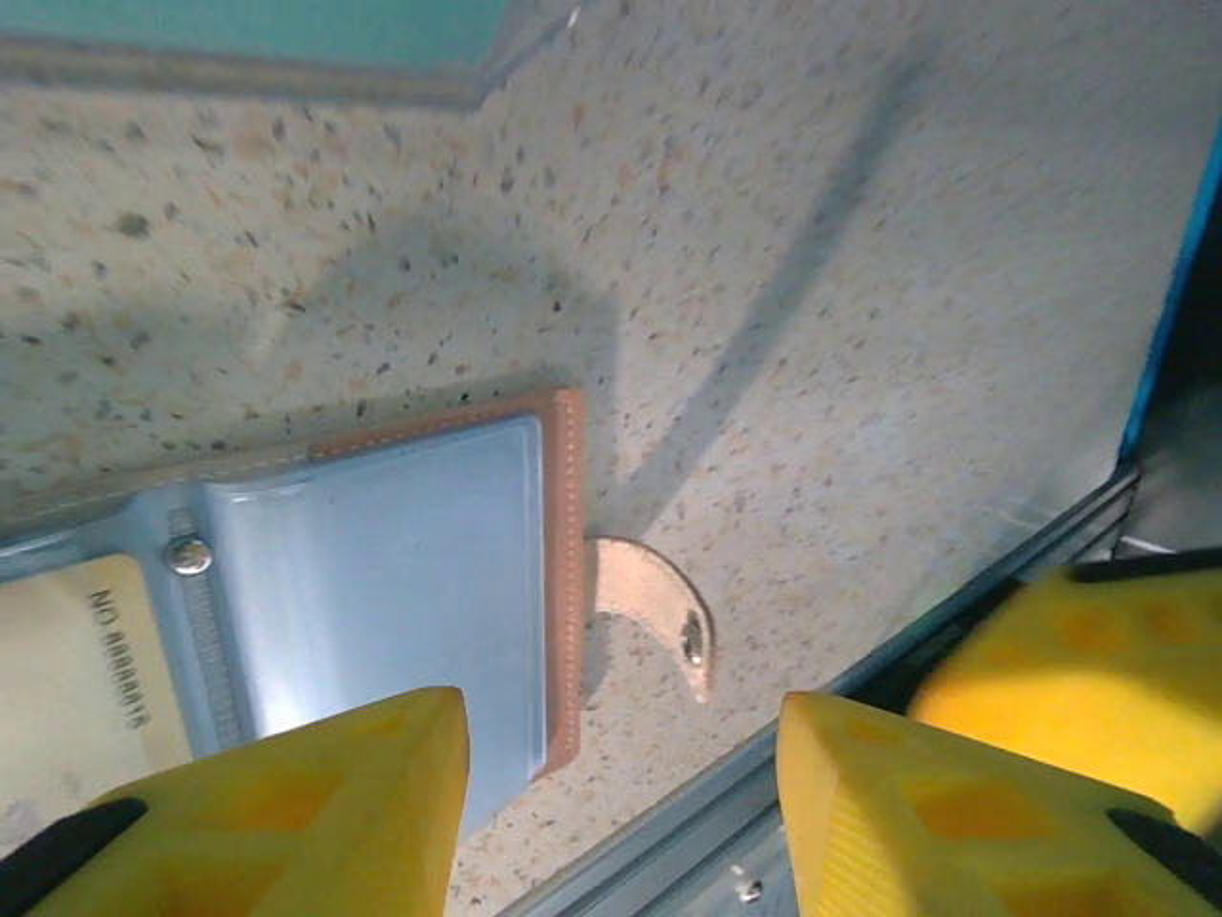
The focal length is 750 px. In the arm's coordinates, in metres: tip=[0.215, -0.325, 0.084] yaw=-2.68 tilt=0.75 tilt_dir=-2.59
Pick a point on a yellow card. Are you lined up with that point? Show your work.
Yellow card: at (90, 721)
Going straight down, the gripper lands at: (392, 548)
Offset right in the picture ~ -0.050 m
Offset up in the picture ~ -0.010 m
Picture right, in the arm's axes = (cos(yaw), sin(yaw)) = (cos(-2.68), sin(-2.68)) = (-0.895, -0.445)
Picture up, in the arm's axes = (-sin(yaw), cos(yaw)) = (0.445, -0.895)
Move = offset right * picture right + offset up * picture up = -0.050 * (-0.895, -0.445) + (-0.010) * (0.445, -0.895) = (0.040, 0.031) m
New position = tip + move = (0.215, -0.325) + (0.040, 0.031) = (0.255, -0.294) m
Length of the move = sqrt(0.040**2 + 0.031**2) = 0.051 m
Lined up (within 0.02 m)? 0.051 >= 0.02, so no
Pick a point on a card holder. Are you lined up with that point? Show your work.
Card holder: at (384, 562)
Going straight down, the gripper lands at: (392, 548)
Offset right in the picture ~ -0.001 m
Offset up in the picture ~ -0.003 m
Picture right, in the arm's axes = (cos(yaw), sin(yaw)) = (cos(-2.68), sin(-2.68)) = (-0.895, -0.445)
Picture up, in the arm's axes = (-sin(yaw), cos(yaw)) = (0.445, -0.895)
Move = offset right * picture right + offset up * picture up = -0.001 * (-0.895, -0.445) + (-0.003) * (0.445, -0.895) = (0.000, 0.003) m
New position = tip + move = (0.215, -0.325) + (0.000, 0.003) = (0.215, -0.322) m
Length of the move = sqrt(0.000**2 + 0.003**2) = 0.003 m
Lined up (within 0.02 m)? 0.003 < 0.02, so yes
